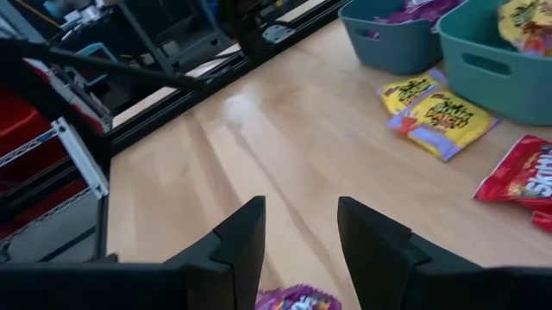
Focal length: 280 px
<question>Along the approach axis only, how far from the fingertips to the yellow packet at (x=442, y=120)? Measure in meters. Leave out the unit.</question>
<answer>0.185</answer>
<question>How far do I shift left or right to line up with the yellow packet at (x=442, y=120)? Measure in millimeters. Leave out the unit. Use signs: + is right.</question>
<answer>+159</answer>
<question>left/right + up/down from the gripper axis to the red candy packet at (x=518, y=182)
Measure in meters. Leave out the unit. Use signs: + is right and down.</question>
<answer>(+0.176, +0.038)</answer>
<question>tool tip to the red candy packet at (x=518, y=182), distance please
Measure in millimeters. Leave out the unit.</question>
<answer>205</answer>
